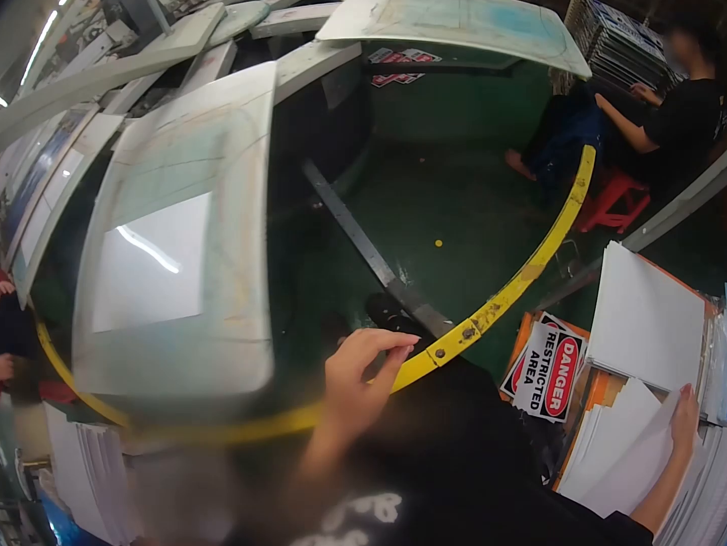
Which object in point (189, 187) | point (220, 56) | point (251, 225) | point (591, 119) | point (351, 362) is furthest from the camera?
point (220, 56)

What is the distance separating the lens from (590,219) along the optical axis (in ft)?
3.96

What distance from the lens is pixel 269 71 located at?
69.2 centimetres

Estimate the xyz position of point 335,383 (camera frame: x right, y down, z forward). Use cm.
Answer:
(-2.6, 9.9, 26.7)

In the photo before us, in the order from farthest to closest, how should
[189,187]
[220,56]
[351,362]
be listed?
[220,56] → [189,187] → [351,362]

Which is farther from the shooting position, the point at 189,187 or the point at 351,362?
the point at 189,187

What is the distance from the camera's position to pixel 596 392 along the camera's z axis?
0.42 metres

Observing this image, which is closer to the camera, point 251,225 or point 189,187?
point 251,225

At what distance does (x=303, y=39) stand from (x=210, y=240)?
1.70 metres

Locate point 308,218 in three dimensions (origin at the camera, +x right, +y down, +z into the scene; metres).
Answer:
(-0.223, -0.219, 1.215)

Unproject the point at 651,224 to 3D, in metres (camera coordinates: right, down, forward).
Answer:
(0.547, -0.099, 0.394)

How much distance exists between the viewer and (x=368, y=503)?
8.99 inches

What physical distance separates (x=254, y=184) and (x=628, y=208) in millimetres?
1686

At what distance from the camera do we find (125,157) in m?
0.70

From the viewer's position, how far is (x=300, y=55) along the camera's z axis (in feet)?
2.58

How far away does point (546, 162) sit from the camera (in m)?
0.93

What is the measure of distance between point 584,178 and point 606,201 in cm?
70.9

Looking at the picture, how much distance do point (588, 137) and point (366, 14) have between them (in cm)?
81.2

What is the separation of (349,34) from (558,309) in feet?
4.16

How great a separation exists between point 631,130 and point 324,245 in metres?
1.28

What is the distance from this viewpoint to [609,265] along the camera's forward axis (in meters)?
0.48

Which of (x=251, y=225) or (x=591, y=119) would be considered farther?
(x=591, y=119)

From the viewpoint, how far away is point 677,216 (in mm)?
321
